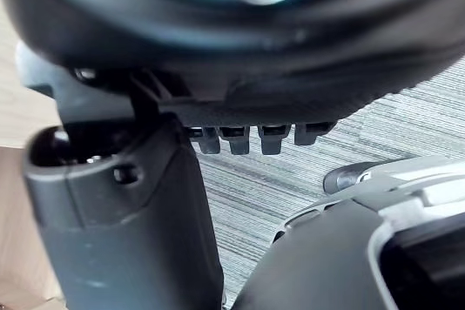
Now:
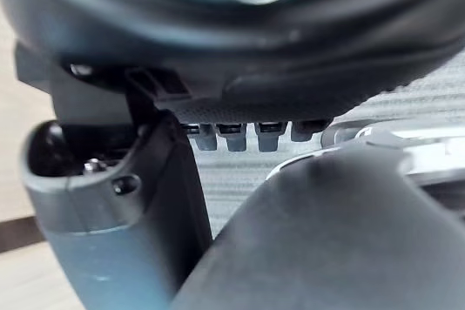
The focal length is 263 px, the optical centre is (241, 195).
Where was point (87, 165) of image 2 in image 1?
on the gripper
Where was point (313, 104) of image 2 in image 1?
on the gripper
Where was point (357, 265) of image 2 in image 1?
out of view
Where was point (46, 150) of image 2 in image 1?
on the gripper
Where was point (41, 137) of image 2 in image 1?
on the gripper
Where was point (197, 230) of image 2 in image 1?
on the gripper
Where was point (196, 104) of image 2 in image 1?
on the gripper
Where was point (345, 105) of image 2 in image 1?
on the gripper
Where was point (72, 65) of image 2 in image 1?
on the gripper
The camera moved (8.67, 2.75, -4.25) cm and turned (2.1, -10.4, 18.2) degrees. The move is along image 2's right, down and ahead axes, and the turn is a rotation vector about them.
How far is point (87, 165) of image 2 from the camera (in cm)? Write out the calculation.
Same point in image 1: it moves with the camera, so can't triangulate
Estimated depth ≈ 4.8 cm
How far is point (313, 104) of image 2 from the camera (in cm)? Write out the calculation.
Same point in image 1: it moves with the camera, so can't triangulate
Estimated depth ≈ 6.8 cm
